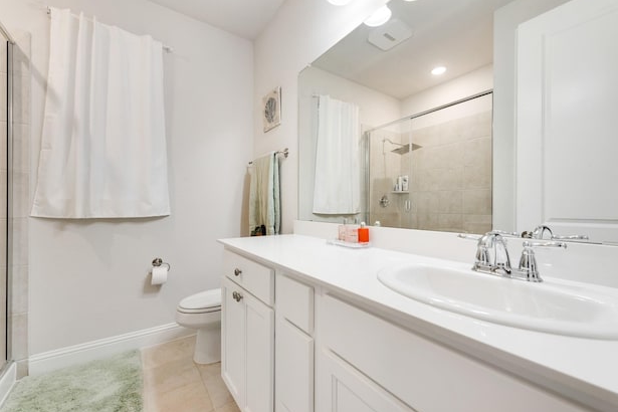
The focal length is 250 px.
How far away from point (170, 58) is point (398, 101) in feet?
5.70

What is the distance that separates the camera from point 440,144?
3.19 ft

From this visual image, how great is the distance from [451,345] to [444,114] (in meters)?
0.83

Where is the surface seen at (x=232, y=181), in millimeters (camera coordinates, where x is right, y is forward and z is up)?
(-654, 2160, 211)

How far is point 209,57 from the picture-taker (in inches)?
80.1

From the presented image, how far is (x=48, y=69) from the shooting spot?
1472mm

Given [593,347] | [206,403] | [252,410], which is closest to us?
[593,347]

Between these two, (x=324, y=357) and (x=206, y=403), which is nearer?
(x=324, y=357)

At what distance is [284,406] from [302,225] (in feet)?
3.24

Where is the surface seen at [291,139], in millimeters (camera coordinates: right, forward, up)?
(-121, 1763, 464)

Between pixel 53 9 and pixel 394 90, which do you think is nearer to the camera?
pixel 394 90

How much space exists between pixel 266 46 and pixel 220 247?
1.69m

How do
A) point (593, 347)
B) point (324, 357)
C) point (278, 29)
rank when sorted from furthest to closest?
point (278, 29), point (324, 357), point (593, 347)

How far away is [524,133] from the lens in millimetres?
764

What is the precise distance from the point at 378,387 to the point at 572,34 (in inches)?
39.8

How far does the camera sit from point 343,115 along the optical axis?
4.63 ft

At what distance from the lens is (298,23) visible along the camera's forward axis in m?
1.70

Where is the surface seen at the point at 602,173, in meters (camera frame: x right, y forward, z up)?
(0.72, 0.64, 0.08)

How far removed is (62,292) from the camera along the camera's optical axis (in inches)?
60.1

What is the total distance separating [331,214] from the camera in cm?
149

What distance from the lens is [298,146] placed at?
5.58 feet

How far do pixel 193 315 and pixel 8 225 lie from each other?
1.13 meters

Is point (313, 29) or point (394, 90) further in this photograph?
point (313, 29)
